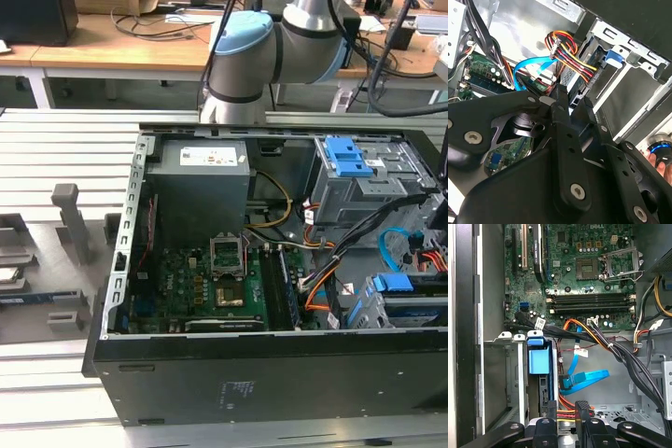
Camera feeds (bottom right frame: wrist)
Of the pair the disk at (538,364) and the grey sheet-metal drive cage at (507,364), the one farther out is the grey sheet-metal drive cage.
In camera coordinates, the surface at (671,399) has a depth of 19 cm.
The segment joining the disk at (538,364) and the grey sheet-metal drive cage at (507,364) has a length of 17 cm.
